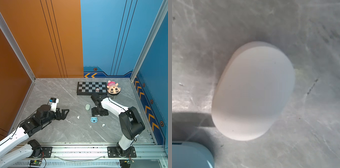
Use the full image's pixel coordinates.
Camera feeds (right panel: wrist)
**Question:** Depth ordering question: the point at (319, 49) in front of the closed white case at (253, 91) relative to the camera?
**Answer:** No

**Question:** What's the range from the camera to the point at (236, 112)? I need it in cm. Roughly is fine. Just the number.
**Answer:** 10

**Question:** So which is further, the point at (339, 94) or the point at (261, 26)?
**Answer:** point at (339, 94)

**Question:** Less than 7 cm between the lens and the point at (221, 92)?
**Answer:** No

